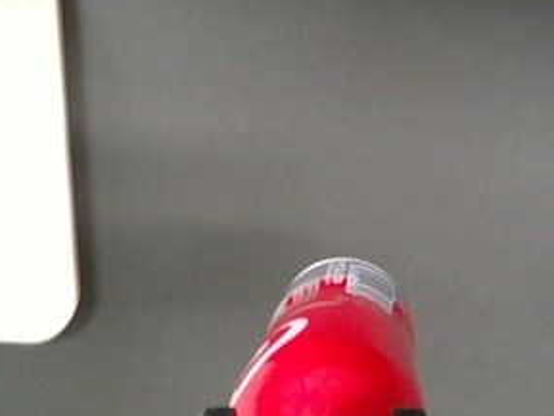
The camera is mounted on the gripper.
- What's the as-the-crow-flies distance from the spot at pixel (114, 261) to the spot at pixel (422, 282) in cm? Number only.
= 19.5
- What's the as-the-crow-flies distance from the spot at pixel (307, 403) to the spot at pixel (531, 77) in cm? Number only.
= 32.7
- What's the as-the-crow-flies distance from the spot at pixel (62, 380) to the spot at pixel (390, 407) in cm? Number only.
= 39.1
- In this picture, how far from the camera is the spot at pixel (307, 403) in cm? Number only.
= 14.5
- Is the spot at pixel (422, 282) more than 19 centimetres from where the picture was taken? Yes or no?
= yes
